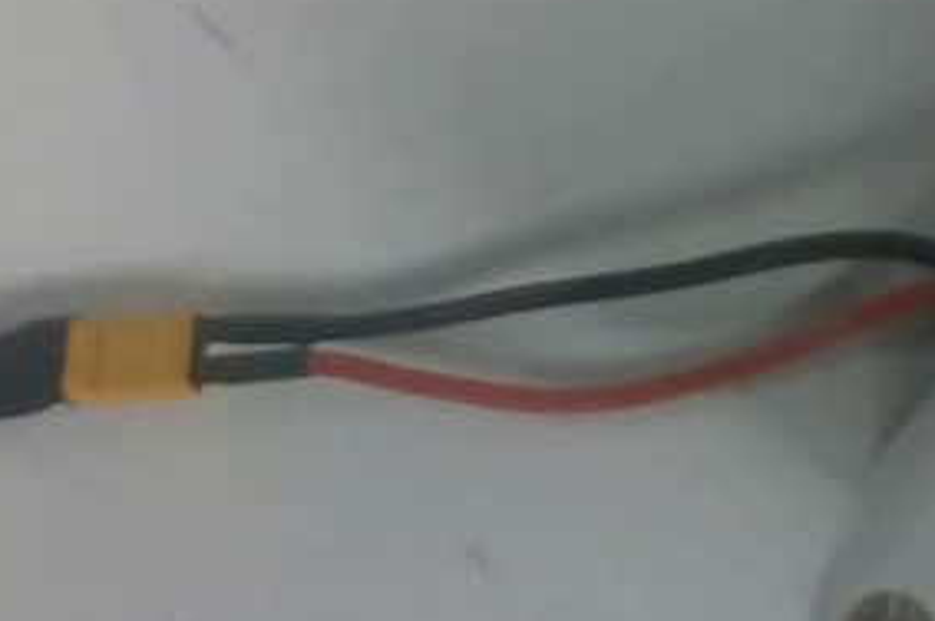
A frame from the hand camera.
the yellow connector end-to-end length: 0.015 m
the yellow connector camera distance: 0.230 m
